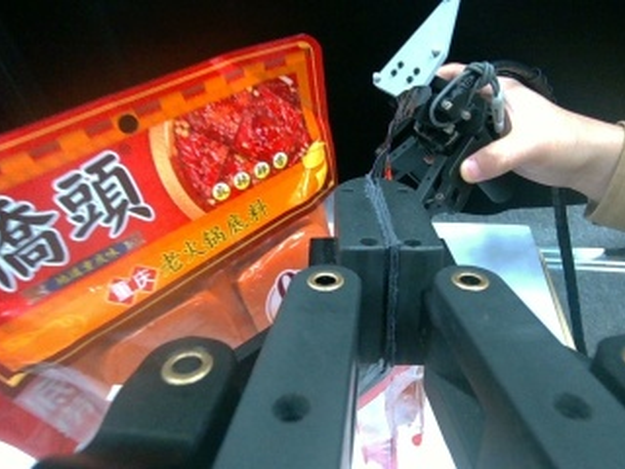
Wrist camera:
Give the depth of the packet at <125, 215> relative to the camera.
184 mm
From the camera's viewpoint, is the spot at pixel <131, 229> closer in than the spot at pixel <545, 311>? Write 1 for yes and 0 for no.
1
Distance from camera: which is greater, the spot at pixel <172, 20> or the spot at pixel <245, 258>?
the spot at pixel <172, 20>
